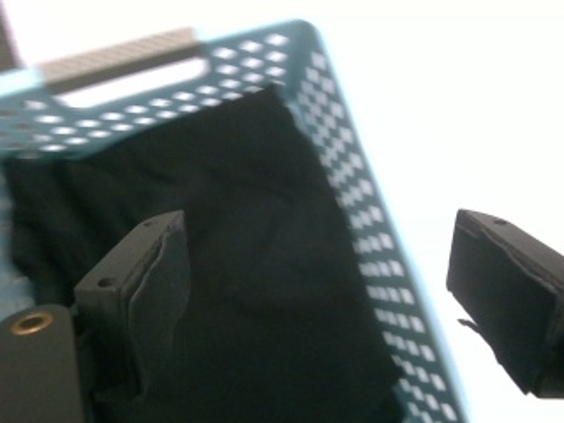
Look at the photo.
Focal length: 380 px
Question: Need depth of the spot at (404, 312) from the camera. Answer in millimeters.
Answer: Around 216 mm.

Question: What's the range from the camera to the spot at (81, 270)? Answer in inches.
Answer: Around 9.9 in.

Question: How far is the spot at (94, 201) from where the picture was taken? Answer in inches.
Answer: Around 10.2 in.

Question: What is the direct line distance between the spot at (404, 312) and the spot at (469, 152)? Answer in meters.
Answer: Around 0.145 m.

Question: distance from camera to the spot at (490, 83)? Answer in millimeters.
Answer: Around 297 mm.

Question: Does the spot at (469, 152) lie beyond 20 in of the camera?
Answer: No.

